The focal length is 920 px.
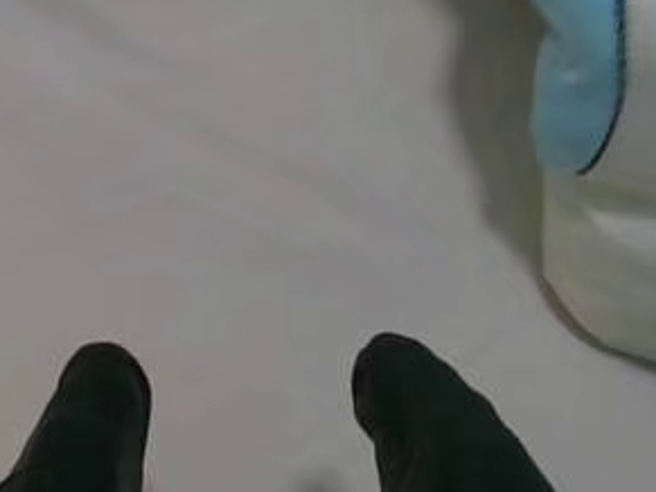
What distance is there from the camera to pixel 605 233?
19.0 centimetres

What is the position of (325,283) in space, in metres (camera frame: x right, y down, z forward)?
(-0.001, 0.008, 0.209)

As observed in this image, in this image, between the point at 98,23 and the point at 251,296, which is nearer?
the point at 251,296

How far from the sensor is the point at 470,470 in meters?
0.081

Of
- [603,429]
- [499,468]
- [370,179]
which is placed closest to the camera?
[499,468]

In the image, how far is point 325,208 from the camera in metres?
0.221

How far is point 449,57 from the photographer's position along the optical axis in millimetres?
252

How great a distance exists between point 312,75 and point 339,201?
0.144 feet

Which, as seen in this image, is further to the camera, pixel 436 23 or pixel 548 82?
pixel 436 23

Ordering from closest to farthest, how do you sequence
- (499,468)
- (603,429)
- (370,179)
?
(499,468)
(603,429)
(370,179)

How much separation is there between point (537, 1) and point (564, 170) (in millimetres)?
34

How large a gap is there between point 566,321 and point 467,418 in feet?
0.400

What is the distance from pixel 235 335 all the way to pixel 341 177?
0.167ft

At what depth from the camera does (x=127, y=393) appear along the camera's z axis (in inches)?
3.62

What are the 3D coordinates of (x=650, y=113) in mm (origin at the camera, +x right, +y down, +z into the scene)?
(57, -24, 176)

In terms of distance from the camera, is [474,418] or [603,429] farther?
[603,429]

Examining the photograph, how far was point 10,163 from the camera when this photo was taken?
0.229m

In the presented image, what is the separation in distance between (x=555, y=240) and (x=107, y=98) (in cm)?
12.0

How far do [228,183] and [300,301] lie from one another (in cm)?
3.9

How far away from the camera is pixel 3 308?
0.663 ft

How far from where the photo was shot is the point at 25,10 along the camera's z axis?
0.867ft

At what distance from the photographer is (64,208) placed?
0.720ft

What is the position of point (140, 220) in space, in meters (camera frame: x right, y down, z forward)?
(-0.045, -0.006, 0.218)
